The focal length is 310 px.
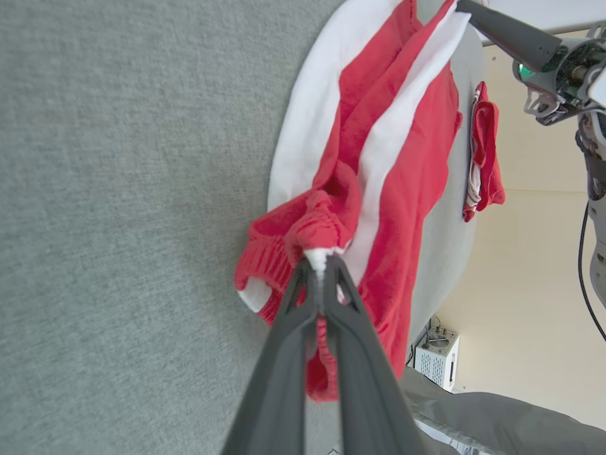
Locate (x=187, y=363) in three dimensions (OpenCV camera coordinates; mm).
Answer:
(-51, 59, 138)

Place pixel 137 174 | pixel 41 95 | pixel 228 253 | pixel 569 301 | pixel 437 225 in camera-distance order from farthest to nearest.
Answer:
pixel 569 301 > pixel 437 225 > pixel 228 253 > pixel 137 174 > pixel 41 95

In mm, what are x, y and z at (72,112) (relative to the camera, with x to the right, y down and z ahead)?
(-74, -37, 98)

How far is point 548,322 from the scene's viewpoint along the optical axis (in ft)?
3.41

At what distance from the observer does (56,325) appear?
0.335 feet

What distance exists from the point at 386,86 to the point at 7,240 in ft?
0.64

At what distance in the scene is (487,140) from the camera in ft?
1.47

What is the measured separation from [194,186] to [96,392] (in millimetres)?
84

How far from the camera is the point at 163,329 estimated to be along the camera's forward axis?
5.03 inches

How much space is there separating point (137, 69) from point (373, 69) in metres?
0.15

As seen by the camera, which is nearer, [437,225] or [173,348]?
[173,348]

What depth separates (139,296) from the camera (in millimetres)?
120

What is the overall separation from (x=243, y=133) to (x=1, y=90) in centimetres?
8.2

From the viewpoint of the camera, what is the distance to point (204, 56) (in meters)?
0.13

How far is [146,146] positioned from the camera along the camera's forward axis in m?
0.12

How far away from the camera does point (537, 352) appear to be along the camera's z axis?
107.9 centimetres

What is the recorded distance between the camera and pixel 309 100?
0.16 meters

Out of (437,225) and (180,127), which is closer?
(180,127)

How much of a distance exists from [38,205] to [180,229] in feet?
0.15

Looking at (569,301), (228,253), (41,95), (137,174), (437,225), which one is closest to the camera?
(41,95)

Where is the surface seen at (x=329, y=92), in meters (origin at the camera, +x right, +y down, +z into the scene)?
(0.014, -0.073, 0.167)

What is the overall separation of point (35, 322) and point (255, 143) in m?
0.11

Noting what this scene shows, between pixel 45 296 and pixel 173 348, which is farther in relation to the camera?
pixel 173 348
